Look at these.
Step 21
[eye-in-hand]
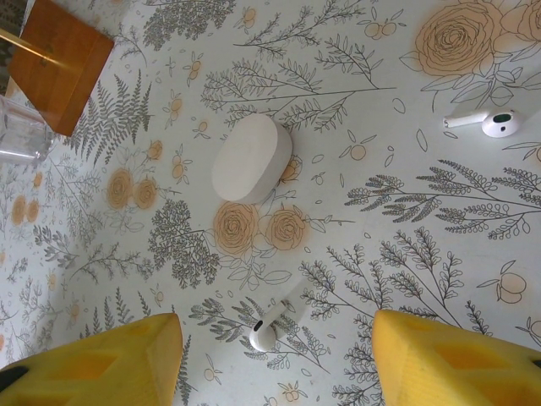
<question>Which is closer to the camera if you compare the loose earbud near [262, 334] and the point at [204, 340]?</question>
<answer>the loose earbud near [262, 334]</answer>
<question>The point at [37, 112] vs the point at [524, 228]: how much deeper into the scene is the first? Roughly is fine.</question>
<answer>10in</answer>
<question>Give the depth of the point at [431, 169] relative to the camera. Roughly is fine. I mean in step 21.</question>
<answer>7in</answer>
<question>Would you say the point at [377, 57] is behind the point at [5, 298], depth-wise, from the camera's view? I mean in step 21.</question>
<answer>nope</answer>
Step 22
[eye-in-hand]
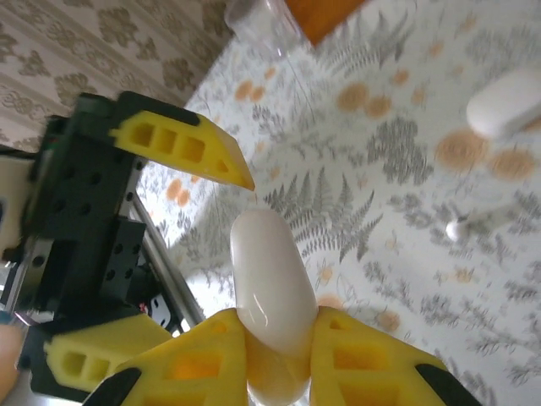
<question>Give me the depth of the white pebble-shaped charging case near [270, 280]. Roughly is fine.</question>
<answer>3in</answer>
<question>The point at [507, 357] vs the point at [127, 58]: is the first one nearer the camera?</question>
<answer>yep</answer>
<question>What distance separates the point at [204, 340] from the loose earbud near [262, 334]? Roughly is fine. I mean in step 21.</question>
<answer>2in</answer>
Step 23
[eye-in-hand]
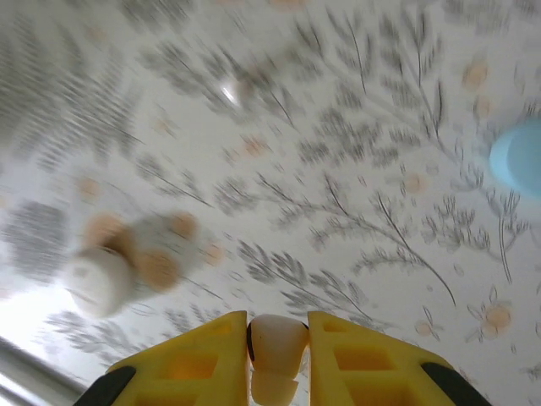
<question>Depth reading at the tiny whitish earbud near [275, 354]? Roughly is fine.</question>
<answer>3in</answer>
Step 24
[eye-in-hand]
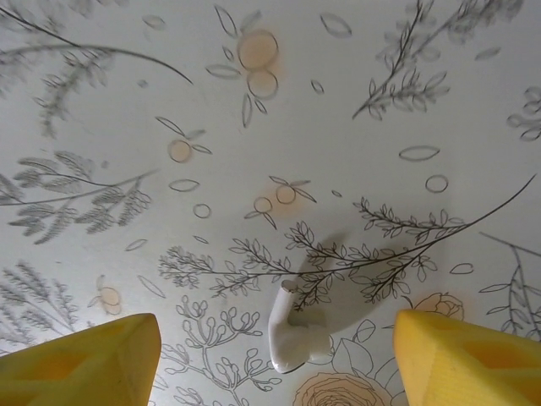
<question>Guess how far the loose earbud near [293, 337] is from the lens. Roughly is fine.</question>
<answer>5in</answer>
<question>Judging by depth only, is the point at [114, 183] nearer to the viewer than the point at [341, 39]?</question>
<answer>nope</answer>
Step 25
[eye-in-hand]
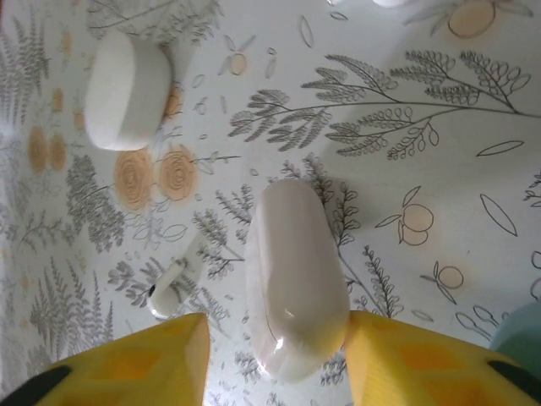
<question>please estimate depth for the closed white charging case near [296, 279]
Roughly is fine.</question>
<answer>3in</answer>
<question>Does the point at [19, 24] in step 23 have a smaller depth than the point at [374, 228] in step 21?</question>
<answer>nope</answer>
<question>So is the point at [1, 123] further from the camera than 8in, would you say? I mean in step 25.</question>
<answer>yep</answer>
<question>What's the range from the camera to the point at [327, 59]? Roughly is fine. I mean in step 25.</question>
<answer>5in</answer>
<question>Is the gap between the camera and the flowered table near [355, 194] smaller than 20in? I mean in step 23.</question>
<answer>yep</answer>
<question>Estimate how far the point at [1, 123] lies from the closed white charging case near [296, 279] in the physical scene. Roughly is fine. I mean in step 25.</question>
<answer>15in</answer>
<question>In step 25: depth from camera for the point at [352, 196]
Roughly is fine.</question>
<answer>5in</answer>
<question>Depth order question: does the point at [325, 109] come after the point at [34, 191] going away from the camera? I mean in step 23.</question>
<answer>nope</answer>
